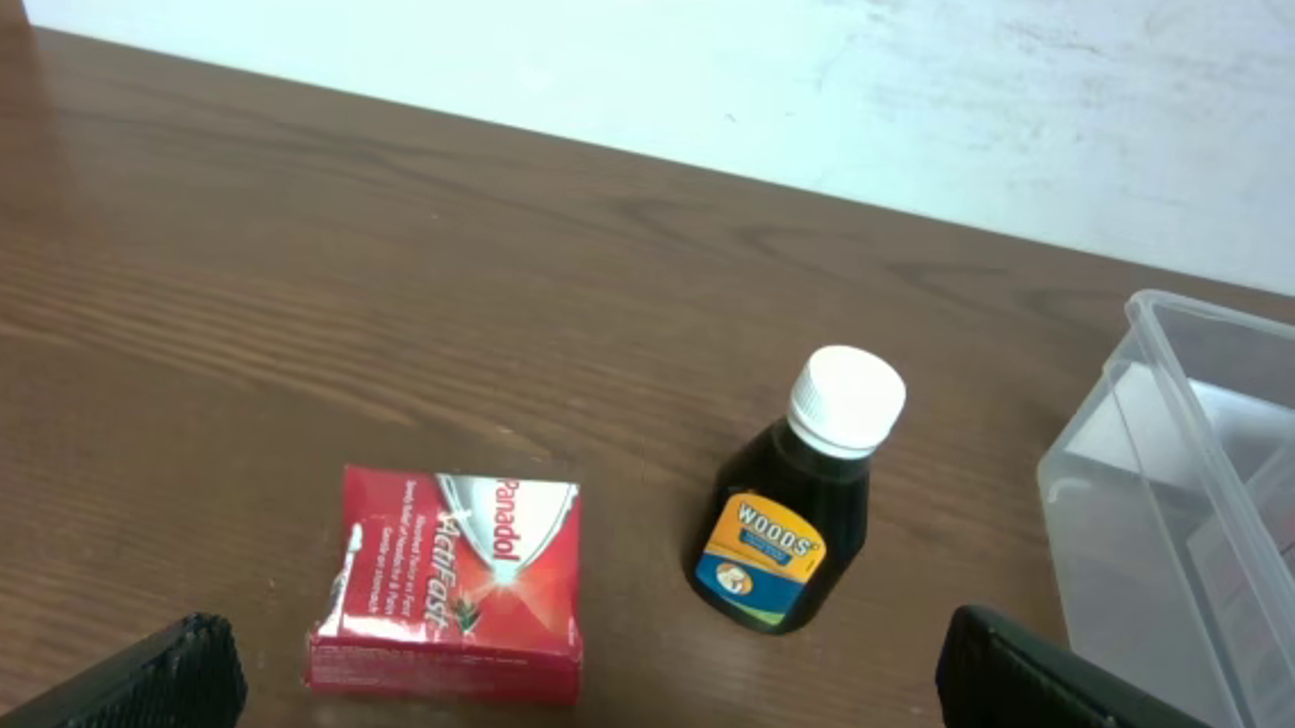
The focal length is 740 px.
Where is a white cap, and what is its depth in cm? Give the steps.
Position in the image: (847, 399)
Edges: (821, 451), (870, 353)
Span in the image = √((870 - 821)² + (451 - 353)²) = 110 px
Physical span ≈ 3.4 cm
Depth = focal length × physical span / span in the image = 740 × 3.4 / 110 = 22.9 cm
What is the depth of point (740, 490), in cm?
25.0
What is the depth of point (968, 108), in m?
0.532
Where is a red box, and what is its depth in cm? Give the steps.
Position in the image: (454, 601)
Edges: (338, 579), (576, 591)
Span in the image = √((576 - 338)² + (591 - 579)²) = 238 px
Physical span ≈ 7.6 cm
Depth = focal length × physical span / span in the image = 740 × 7.6 / 238 = 23.6 cm
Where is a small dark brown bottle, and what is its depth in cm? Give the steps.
Position in the image: (777, 547)
Edges: (746, 446), (866, 532)
Span in the image = √((866 - 746)² + (532 - 446)²) = 148 px
Physical span ≈ 4.8 cm
Depth = focal length × physical span / span in the image = 740 × 4.8 / 148 = 24.0 cm
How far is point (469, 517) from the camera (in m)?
0.256
